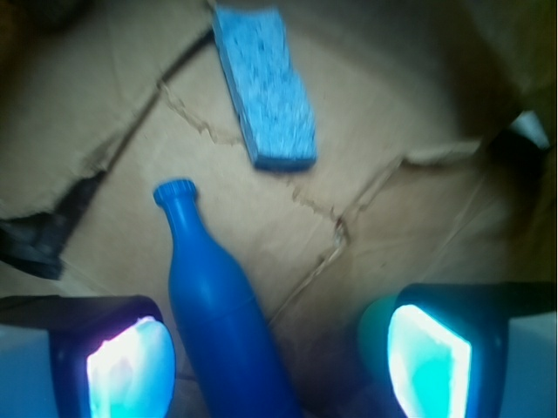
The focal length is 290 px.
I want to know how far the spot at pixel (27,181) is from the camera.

12.7 cm

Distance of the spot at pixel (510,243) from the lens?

12.0 cm

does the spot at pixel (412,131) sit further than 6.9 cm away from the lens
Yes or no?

Yes

